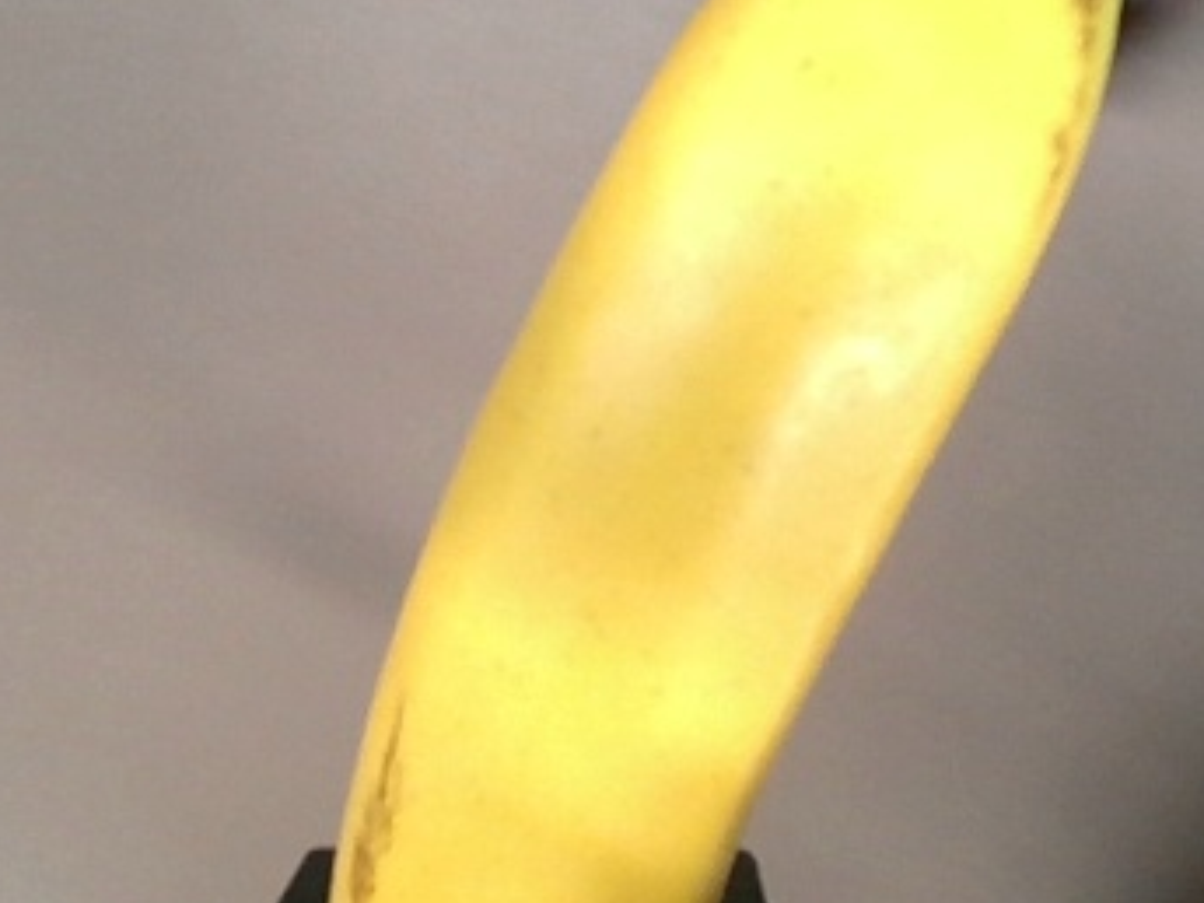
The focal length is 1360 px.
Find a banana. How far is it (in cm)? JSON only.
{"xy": [789, 278], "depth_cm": 9.9}
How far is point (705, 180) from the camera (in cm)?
10.1
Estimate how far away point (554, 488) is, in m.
0.106
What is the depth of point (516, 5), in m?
0.331
